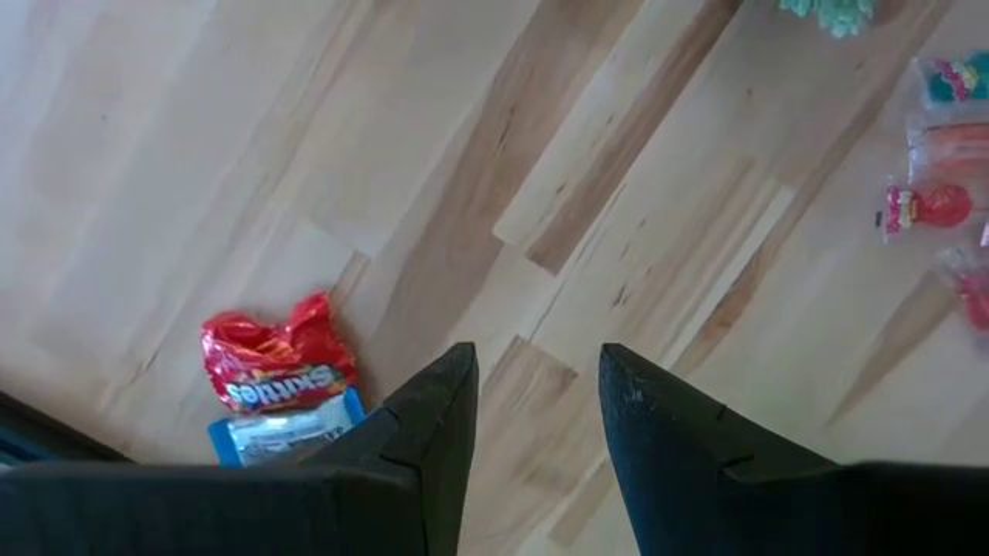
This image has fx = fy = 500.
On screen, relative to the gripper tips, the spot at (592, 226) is higher.
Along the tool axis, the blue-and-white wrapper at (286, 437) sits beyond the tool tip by 125 mm.
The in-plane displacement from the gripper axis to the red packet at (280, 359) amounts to 122 mm to the left and 69 mm down.
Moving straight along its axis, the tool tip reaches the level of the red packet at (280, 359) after 130 mm.
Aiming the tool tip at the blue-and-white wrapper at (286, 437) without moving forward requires 123 mm to the left and 114 mm down.
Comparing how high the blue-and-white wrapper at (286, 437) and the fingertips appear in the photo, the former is lower.
